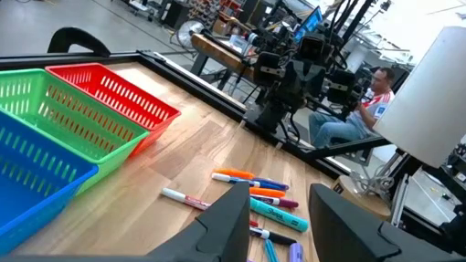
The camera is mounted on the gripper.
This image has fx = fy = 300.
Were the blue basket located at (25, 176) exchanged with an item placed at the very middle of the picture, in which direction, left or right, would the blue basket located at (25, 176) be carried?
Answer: right
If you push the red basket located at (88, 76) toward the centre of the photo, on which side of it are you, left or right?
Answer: left
